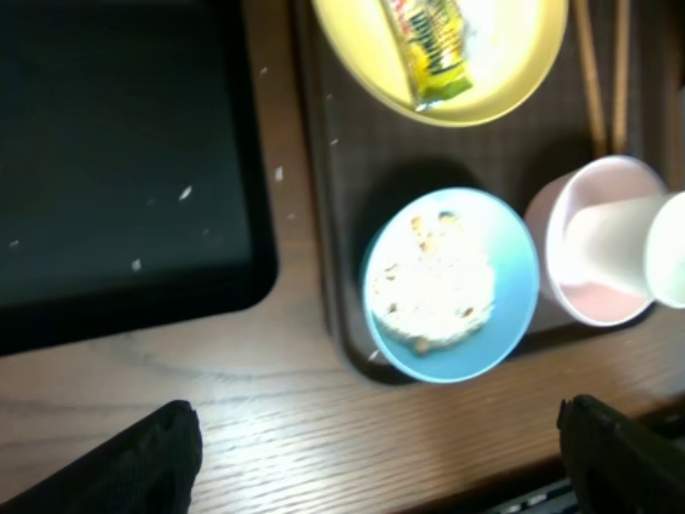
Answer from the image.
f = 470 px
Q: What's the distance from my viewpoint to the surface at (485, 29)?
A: 12.4 inches from the camera.
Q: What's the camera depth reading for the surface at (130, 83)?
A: Around 10.3 inches.
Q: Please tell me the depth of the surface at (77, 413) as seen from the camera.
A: I'd say 10.7 inches.
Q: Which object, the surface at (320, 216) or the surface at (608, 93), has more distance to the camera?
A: I'd go with the surface at (608, 93).
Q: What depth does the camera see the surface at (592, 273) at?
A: The camera is 12.7 inches from the surface at (592, 273).
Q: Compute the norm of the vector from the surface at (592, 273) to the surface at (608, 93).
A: That's roughly 5.9 inches.
